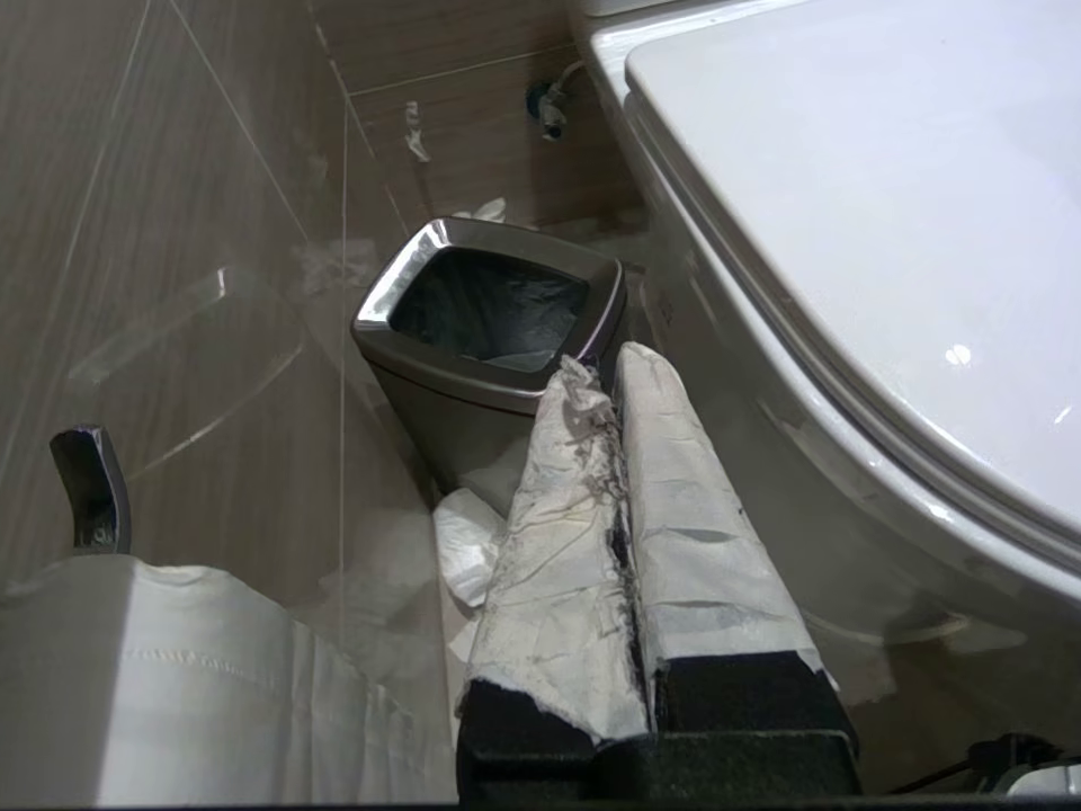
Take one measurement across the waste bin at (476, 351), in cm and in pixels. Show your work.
True size ≈ 24.5 cm
Edges: (411, 436), (562, 240)
Size in the image = √((562 - 411)² + (436 - 240)²) = 247 px
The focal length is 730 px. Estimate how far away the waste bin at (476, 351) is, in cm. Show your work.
Depth = focal length · true size / size in the image = 730 · 24.5 / 247 = 72.4 cm
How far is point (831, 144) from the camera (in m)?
0.464
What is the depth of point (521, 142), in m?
1.006
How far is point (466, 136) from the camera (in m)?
0.988
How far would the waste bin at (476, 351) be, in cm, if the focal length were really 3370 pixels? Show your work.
Depth = focal length · true size / size in the image = 3370 · 24.5 / 247 = 334.3 cm
